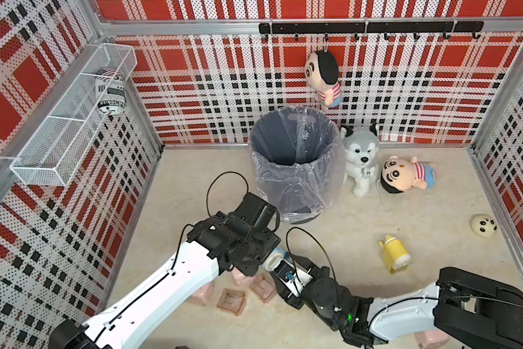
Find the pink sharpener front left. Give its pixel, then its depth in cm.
(201, 296), 82.4 cm
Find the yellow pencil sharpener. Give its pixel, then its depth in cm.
(396, 255), 88.2 cm
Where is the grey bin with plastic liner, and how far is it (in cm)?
(297, 154), 99.0 cm
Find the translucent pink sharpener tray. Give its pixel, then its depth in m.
(233, 302), 0.879 m
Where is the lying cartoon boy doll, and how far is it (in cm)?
(399, 175), 104.2 cm
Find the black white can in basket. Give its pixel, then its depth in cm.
(111, 92), 78.9 cm
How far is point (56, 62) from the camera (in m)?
0.777
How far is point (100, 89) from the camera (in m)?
0.786
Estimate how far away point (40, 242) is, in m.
0.726
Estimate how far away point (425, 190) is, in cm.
106.9
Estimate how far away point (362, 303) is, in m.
0.674
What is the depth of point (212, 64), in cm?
102.8
